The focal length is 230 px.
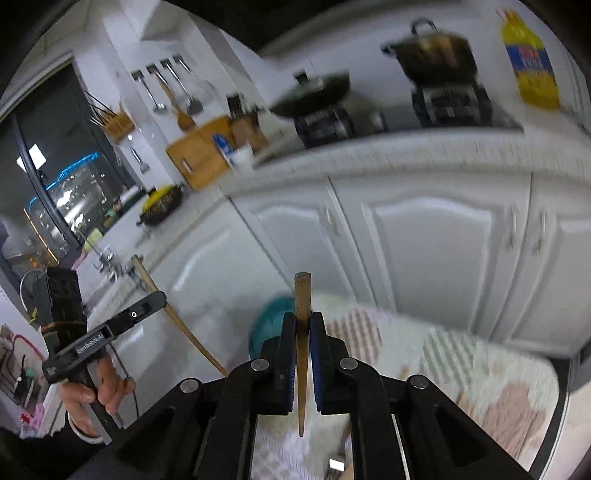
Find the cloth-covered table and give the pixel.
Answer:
(480, 369)

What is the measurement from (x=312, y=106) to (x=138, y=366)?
1.03m

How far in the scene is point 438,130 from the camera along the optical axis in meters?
0.31

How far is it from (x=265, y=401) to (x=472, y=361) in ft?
1.17

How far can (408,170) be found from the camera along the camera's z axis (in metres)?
0.36

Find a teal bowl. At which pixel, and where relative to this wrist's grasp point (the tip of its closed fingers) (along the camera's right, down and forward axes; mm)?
(270, 321), offset (-47, 63, 242)

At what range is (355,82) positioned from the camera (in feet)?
2.27

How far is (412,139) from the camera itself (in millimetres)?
321

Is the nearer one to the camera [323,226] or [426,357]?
[426,357]

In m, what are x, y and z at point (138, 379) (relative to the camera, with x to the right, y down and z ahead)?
(-0.568, 0.419, 0.586)

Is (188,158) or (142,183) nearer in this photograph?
(188,158)

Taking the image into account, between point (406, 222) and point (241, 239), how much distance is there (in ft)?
2.00

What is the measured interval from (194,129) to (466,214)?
1127 millimetres

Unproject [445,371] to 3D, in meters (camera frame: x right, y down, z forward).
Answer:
(0.228, 0.169, 0.267)

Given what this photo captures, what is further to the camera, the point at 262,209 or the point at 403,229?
the point at 262,209

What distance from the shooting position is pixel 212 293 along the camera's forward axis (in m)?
0.80

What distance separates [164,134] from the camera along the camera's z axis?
79.1 cm

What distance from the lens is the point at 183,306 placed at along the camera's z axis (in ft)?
2.33

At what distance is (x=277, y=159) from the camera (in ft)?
2.01
